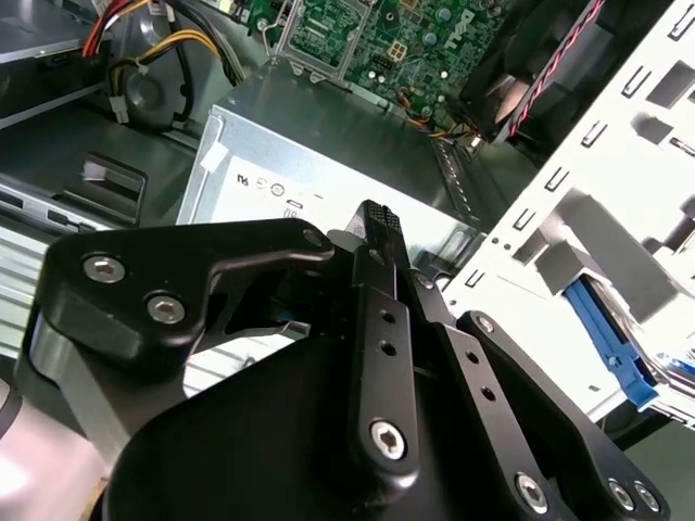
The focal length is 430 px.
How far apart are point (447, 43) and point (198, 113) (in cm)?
19.5

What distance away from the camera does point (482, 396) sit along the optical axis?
8.2 cm

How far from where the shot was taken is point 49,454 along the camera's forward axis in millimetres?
386

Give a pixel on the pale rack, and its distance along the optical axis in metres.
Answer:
[641,163], 0.346 metres

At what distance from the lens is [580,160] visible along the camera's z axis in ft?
0.582

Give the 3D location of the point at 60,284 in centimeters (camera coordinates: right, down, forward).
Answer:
(-4.5, 0.4, 6.7)

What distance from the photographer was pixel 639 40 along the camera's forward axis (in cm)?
15.5

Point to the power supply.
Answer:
[327,175]

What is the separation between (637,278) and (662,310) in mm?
34

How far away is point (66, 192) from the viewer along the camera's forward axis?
0.213 m

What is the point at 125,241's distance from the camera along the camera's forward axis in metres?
0.082

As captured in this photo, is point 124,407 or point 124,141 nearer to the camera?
point 124,407

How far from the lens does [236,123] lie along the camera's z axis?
0.629ft

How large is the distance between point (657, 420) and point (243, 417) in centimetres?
223.2

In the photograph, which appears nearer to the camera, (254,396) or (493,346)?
(254,396)

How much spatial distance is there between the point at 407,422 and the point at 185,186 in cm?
28.0

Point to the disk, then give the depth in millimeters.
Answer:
(608, 342), 312 millimeters

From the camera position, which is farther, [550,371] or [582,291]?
[550,371]

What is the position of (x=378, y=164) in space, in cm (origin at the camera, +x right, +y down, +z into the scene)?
(1.7, -4.9, 22.2)

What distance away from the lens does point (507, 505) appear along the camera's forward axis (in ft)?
0.206
